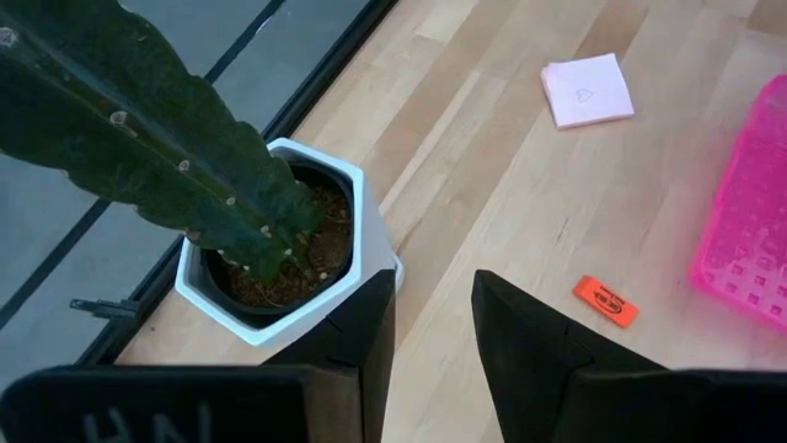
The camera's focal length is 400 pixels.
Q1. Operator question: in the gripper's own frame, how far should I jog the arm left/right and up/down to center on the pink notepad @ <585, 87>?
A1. right 188 millimeters and up 49 millimeters

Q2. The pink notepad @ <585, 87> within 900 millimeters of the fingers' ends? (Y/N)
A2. Y

